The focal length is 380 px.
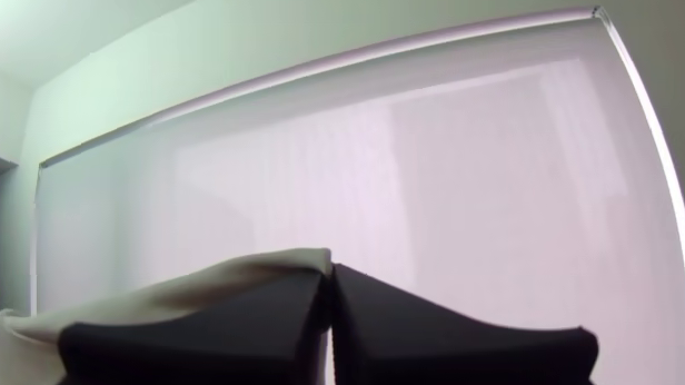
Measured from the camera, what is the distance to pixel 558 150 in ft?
2.261

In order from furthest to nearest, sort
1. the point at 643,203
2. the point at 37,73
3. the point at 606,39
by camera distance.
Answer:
the point at 37,73, the point at 606,39, the point at 643,203

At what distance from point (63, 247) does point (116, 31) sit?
2.350ft

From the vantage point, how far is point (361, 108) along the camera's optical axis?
2.630 feet

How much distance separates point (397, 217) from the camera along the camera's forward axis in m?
0.738

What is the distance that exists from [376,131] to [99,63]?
0.969 meters

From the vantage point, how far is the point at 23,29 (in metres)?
0.878

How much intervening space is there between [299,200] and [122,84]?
0.696 metres

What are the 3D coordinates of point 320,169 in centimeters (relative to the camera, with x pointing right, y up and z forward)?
(-4.5, 4.7, 79.2)

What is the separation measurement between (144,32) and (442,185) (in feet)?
3.264

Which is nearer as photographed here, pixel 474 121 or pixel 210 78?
pixel 474 121

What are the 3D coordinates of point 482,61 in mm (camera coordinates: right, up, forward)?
(307, 282, 762)

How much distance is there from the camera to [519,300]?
0.653 m

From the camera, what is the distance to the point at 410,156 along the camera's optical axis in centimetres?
75.7

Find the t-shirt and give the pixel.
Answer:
(131,308)

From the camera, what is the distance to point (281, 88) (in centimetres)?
85.4

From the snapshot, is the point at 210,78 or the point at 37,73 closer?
the point at 210,78

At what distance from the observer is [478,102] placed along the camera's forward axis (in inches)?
29.41
